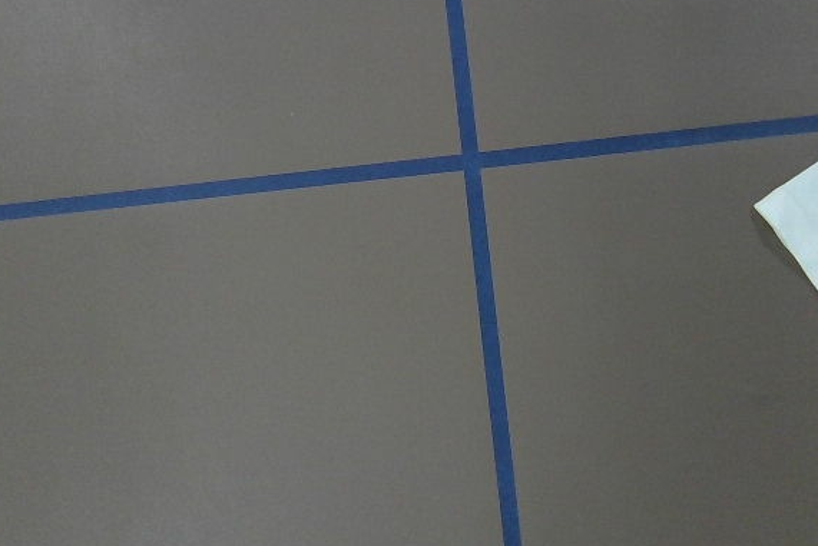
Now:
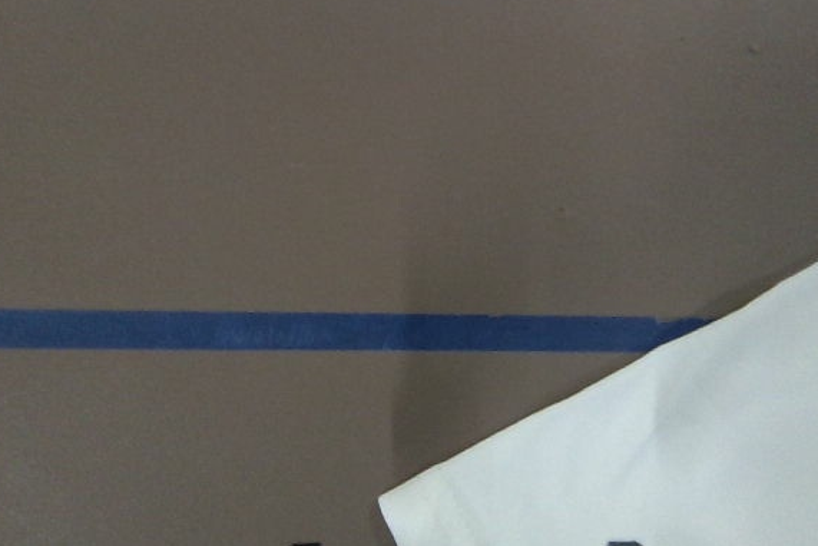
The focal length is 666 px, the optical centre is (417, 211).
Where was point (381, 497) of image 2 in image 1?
[755, 205]
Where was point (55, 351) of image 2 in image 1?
[598, 156]
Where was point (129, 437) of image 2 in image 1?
[636, 189]
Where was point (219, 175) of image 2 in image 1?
[657, 71]
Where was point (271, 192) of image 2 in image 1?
[681, 75]
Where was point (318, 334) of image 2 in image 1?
[713, 134]
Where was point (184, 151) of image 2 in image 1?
[640, 63]
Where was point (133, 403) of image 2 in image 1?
[636, 174]
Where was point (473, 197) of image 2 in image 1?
[774, 63]
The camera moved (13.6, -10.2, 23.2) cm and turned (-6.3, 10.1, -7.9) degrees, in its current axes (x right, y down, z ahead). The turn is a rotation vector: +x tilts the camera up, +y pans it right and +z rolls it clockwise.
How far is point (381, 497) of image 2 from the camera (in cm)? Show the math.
Match in image 1: (755, 205)
Lens distortion: small
Corrected for the turn = (755, 205) rotated by (6.3, -10.1, 7.9) degrees = (622, 170)
Shift in y = 170 - 497 = -327 px
Pixels from centre = 170 - 211 = -41 px
Depth = (focal length × move down - pixels from centre × move ahead) / shift = (666 × (-10.2) - (-41) × 23.2) / (-327) = (-6793.2 - (-951.2)) / (-327) = -5842 / (-327) = 17.9 cm
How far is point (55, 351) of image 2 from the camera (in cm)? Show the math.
Match in image 1: (598, 156)
Lens distortion: small
Corrected for the turn = (598, 156) rotated by (6.3, -10.1, 7.9) degrees = (489, 101)
Shift in x = 489 - 55 = 434 px
Pixels from centre = 489 - 417 = 72 px
Depth = (focal length × move right - pixels from centre × move ahead) / shift = (666 × 13.6 - 72 × 23.2) / 434 = (9057.6 - 1670.4) / 434 = 7387.2 / 434 = 17.0 cm
